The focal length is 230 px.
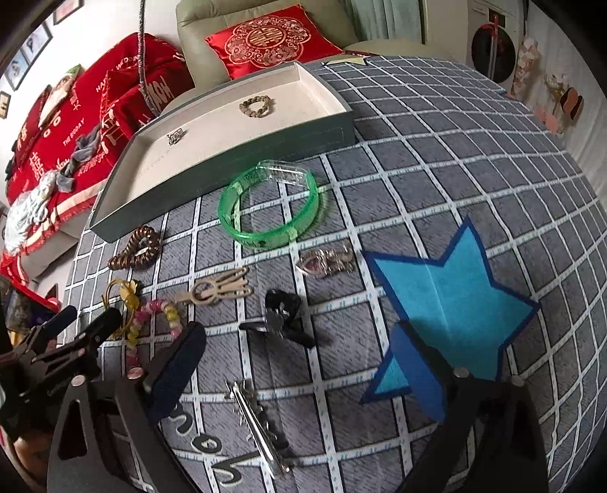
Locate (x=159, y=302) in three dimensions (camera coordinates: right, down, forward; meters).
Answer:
(-0.102, 0.032, 0.150)

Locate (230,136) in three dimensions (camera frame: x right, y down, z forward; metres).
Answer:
(-0.076, -0.139, 0.231)

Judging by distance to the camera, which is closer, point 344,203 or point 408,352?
point 408,352

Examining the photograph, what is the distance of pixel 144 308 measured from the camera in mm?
152

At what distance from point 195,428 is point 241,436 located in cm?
3.4

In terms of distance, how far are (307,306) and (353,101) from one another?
24.2 cm

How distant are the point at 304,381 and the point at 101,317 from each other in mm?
163

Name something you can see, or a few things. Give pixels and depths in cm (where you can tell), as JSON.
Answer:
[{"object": "beige clip", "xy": [216, 290], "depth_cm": 14.5}, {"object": "silver clip", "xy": [257, 428], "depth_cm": 9.9}, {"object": "heart pendant", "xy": [324, 262], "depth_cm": 13.8}, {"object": "green bangle", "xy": [269, 204]}, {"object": "black hair clip", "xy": [282, 315], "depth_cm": 11.6}, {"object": "blue star", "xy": [447, 299], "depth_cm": 11.4}]

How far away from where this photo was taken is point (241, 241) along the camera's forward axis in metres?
0.154

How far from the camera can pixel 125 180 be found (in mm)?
252

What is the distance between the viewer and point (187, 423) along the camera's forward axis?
111 millimetres

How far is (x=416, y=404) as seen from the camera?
93 millimetres

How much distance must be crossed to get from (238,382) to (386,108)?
11.31 inches

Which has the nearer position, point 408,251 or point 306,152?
point 408,251

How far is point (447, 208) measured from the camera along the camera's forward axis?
13.9 cm

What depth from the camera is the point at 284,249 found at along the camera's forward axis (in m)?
0.152

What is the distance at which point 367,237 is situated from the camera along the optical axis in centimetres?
14.3

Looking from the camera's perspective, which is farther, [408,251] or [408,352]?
[408,251]
